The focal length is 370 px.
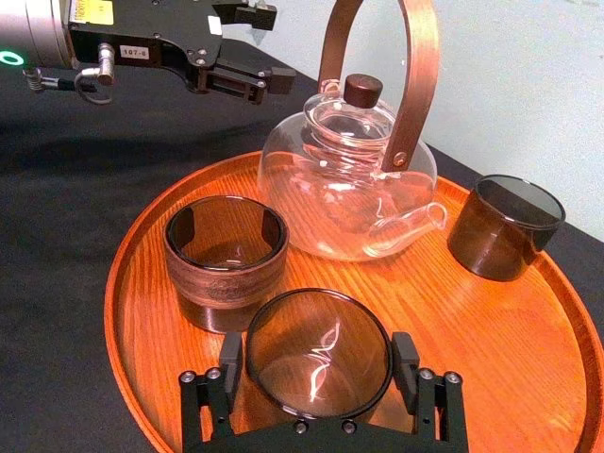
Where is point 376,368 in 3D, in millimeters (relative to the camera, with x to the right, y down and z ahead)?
(34, 65, 177)

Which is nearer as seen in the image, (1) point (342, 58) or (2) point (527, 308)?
(2) point (527, 308)

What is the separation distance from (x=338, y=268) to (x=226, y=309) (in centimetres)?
10.5

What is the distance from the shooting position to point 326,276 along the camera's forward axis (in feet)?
0.91

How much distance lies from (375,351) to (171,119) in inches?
15.31

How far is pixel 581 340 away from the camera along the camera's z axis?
9.79 inches

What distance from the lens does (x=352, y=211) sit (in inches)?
9.90

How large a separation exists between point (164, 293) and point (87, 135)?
0.837 feet

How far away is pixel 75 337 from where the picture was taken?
22.0cm

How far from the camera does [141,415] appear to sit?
0.17m

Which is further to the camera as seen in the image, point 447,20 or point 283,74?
point 447,20

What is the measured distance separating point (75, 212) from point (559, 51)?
45.6 cm

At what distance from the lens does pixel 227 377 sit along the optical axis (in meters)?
0.15

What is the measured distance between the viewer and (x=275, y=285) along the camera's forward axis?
21.8 cm

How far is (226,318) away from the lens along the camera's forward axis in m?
0.21

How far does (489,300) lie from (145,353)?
238 mm

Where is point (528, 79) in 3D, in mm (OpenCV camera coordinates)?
(226, -154, 372)

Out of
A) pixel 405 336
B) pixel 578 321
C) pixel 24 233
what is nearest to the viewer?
pixel 405 336

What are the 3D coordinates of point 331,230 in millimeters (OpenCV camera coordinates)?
(19, -1, 261)

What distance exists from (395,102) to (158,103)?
1.042 feet

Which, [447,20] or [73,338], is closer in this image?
[73,338]

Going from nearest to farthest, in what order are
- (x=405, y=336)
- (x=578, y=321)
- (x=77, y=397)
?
1. (x=405, y=336)
2. (x=77, y=397)
3. (x=578, y=321)

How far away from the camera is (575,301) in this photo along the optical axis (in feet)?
0.87
